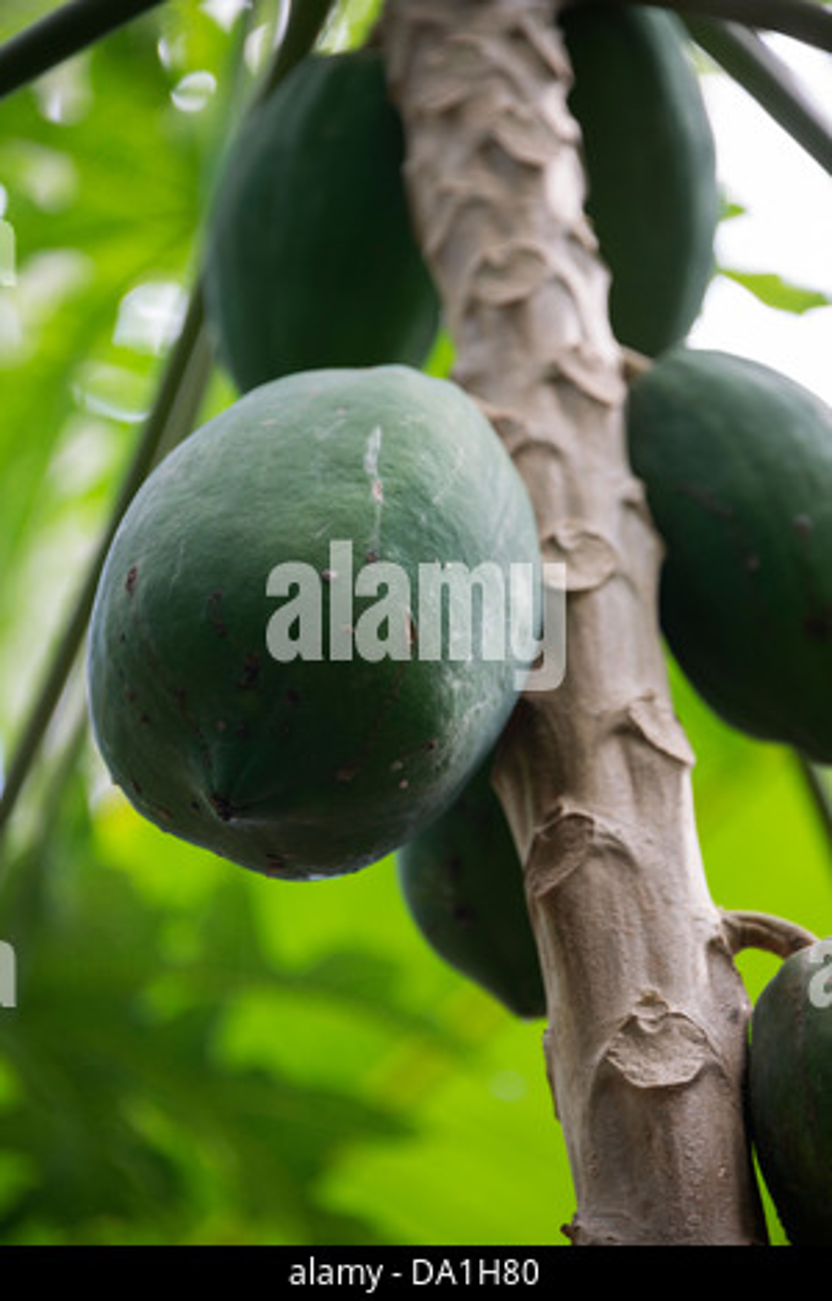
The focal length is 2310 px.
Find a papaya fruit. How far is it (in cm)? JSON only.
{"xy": [314, 622], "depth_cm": 66.4}
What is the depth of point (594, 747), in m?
0.744
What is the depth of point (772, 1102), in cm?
66.3
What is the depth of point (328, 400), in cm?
74.5
